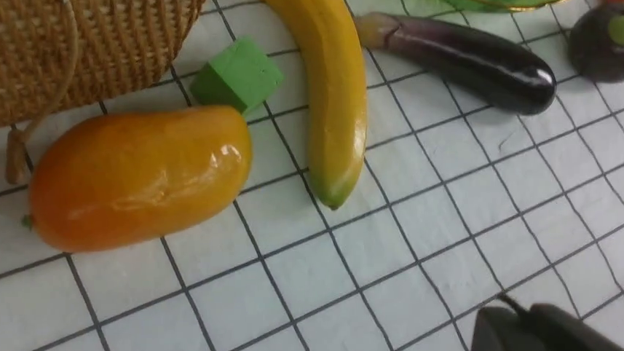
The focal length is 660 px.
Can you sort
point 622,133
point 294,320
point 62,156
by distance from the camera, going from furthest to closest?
point 622,133 → point 294,320 → point 62,156

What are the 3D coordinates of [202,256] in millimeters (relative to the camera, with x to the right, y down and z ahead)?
(-59, 44, 354)

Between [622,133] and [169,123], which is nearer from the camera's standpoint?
[169,123]

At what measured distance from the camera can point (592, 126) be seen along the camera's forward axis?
538mm

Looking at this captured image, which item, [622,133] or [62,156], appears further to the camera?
[622,133]

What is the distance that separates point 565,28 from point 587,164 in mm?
128

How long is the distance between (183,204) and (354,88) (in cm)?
14.5

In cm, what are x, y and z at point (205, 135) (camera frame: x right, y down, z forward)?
(-5.3, -2.0, 32.4)

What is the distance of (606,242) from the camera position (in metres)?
0.490

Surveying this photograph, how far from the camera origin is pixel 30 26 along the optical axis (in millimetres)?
259

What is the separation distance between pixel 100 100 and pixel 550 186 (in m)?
0.321

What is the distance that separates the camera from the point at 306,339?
360 mm

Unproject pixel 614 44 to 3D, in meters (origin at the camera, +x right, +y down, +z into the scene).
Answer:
(0.224, -0.098, 0.512)

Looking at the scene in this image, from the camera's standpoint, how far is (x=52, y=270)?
0.317m

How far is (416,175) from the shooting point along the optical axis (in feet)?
1.449

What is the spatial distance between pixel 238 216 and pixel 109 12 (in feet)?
0.460

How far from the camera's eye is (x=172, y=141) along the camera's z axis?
12.26 inches

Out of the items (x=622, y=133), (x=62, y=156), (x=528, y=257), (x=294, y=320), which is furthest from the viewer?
(x=622, y=133)

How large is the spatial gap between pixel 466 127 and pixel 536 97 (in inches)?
1.95

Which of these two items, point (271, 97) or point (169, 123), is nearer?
point (169, 123)

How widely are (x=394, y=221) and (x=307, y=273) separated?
0.074 meters

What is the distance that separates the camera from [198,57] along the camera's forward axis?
402 millimetres

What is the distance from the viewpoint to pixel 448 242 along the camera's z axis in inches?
16.93
